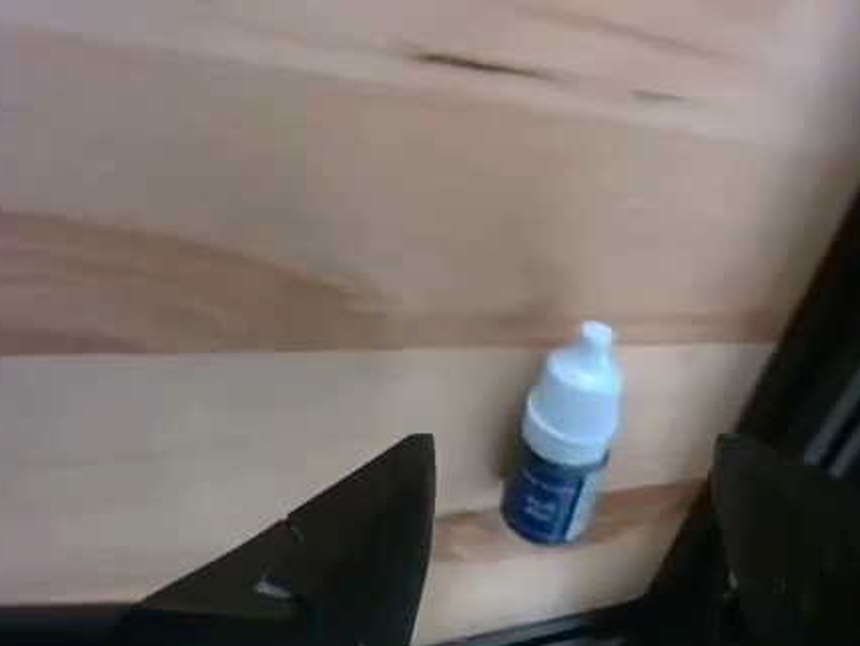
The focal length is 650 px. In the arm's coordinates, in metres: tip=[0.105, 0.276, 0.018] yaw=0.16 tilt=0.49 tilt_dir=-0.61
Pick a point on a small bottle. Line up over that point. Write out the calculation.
Small bottle: at (574, 400)
Spot straight below the gripper: (554, 407)
Error right in the picture: about 0.003 m
Error up in the picture: about 0.001 m
Picture right, in the arm's axes = (cos(yaw), sin(yaw)) = (cos(0.16), sin(0.16)) = (0.987, 0.159)
Picture up, in the arm's axes = (-sin(yaw), cos(yaw)) = (-0.159, 0.987)
Move = error right * picture right + error up * picture up = 0.003 * (0.987, 0.159) + 0.001 * (-0.159, 0.987) = (0.003, 0.001) m
New position = tip + move = (0.105, 0.276) + (0.003, 0.001) = (0.108, 0.277) m
Length of the move = sqrt(0.003^2 + 0.001^2) = 0.003 m
Lined up before moving (within 0.02 m)? 0.003 < 0.02, so yes
